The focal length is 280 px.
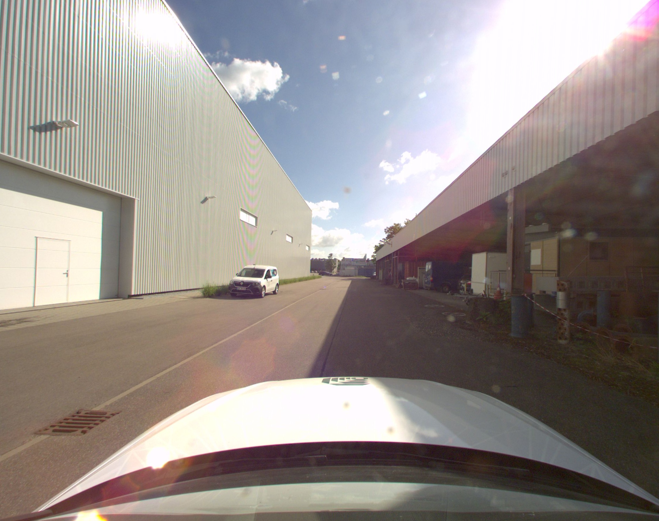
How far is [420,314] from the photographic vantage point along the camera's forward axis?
9749 millimetres

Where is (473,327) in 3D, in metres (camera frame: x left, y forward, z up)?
(-3.81, 7.26, -1.76)

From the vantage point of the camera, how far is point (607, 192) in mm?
11797

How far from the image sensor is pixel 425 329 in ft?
24.2

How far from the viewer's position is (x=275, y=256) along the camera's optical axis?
34.8 meters

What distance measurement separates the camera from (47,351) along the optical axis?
5.31 meters

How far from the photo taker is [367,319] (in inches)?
353

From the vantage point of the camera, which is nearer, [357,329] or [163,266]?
[357,329]

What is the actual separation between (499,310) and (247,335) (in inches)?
265

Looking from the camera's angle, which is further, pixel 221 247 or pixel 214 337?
pixel 221 247

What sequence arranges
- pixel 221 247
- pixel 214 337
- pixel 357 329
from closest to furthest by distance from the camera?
pixel 214 337 → pixel 357 329 → pixel 221 247

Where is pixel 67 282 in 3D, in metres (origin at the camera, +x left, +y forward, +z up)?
(9.55, 10.74, -0.79)

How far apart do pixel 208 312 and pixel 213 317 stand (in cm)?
90

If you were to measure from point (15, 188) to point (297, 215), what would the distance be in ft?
127

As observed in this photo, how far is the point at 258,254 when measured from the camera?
28.9m

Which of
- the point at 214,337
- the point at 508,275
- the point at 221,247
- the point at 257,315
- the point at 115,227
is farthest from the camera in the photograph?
the point at 221,247

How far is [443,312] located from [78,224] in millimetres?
14073

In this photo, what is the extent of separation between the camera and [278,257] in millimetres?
36426

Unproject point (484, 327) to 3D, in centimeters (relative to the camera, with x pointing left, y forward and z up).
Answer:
(-409, 722, -174)

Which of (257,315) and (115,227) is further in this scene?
(115,227)

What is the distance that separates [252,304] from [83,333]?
650cm

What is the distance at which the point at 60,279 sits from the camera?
1050cm

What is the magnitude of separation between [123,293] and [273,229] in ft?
72.6
